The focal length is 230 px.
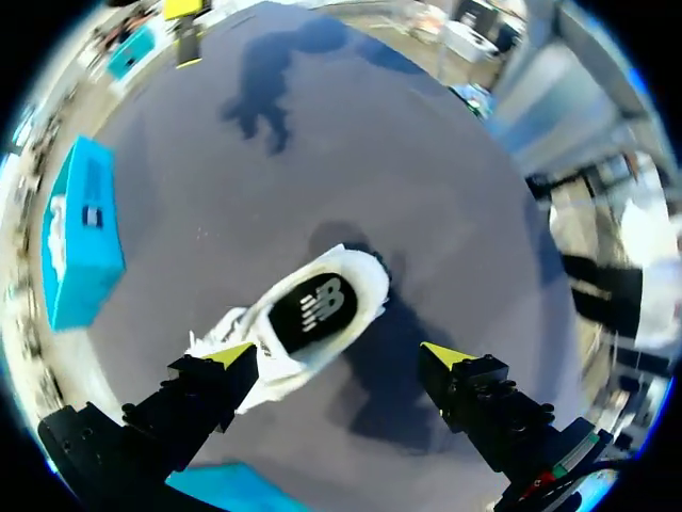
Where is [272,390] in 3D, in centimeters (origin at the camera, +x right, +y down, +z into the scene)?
(-5.5, 10.6, 15.7)

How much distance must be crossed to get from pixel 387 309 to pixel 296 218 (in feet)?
0.501

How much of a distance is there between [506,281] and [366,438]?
0.296 m

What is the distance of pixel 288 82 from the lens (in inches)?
10.99

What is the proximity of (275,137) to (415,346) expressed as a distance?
332mm

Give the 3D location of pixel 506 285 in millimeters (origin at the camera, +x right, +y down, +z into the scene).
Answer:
(232, 33, 249)

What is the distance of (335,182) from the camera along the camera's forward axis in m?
0.265

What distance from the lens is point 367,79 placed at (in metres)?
0.274

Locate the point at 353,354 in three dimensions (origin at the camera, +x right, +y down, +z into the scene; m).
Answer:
(0.017, 0.111, 0.253)

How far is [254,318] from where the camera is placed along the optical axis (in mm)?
162

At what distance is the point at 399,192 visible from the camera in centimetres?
26.2

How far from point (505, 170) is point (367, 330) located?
31.5 centimetres

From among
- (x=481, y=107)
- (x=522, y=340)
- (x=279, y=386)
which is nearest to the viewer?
(x=279, y=386)

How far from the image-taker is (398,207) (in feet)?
0.856

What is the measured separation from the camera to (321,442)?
247mm

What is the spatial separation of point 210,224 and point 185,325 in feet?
0.497

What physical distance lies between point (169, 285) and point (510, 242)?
1.647ft

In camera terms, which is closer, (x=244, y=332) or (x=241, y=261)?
(x=244, y=332)

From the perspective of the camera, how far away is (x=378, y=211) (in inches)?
10.29

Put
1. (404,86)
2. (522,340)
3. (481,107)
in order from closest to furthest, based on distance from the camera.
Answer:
1. (522,340)
2. (404,86)
3. (481,107)

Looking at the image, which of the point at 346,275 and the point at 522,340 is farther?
the point at 522,340

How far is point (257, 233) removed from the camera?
0.266 metres

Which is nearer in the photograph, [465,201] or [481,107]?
[465,201]
